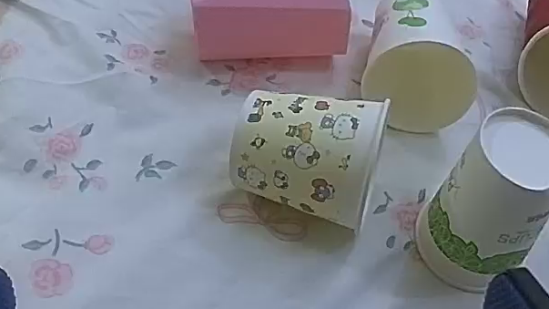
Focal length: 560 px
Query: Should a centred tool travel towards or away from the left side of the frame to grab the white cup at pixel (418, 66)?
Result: Away from
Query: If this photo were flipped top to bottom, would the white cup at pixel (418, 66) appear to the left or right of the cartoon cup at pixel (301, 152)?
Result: Right
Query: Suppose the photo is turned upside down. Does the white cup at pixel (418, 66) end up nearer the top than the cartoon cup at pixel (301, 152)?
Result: No
